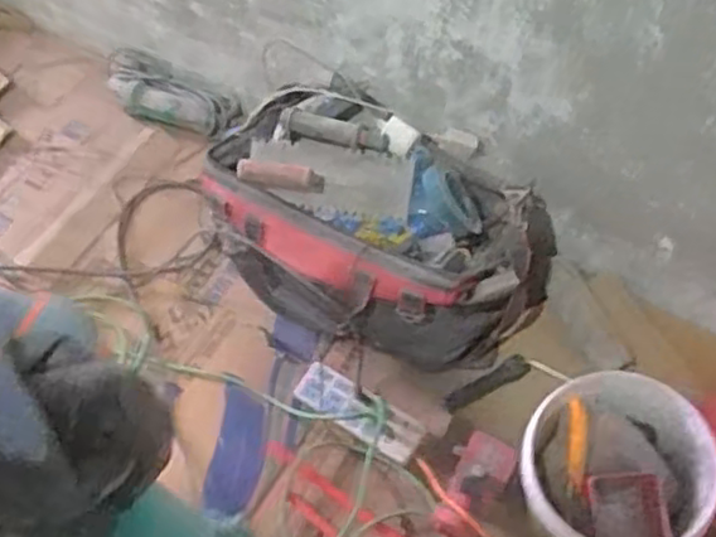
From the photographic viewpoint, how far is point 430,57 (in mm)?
1266

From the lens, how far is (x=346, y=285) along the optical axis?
4.028 ft

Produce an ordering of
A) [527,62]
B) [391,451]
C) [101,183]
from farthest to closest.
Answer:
[101,183] > [391,451] > [527,62]

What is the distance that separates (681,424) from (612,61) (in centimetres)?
49.0

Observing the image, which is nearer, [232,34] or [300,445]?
[300,445]

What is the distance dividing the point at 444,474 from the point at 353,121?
0.568 metres

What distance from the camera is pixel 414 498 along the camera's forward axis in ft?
4.092

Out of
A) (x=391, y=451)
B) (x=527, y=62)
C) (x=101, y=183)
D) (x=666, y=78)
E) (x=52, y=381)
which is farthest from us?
(x=101, y=183)

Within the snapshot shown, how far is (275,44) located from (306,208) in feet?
1.225

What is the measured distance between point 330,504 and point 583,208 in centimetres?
61.9

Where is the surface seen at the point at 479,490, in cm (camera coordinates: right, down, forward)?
(16.8, 30.7, 112.1)

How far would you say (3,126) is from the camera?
1639 millimetres

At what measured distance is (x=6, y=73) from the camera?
66.40 inches

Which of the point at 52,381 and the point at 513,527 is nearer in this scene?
the point at 52,381

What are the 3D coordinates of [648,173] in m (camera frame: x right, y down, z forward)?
(0.425, -0.139, 1.192)

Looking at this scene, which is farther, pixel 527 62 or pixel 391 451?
pixel 391 451

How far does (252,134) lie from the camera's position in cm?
133.8

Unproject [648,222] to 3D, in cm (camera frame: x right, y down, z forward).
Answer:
(45.3, -7.2, 126.9)

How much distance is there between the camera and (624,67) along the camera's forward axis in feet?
3.528

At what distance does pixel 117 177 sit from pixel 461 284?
30.53 inches

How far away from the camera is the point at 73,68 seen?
5.498ft

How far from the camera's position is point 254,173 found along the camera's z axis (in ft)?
4.128

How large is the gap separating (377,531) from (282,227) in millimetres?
484
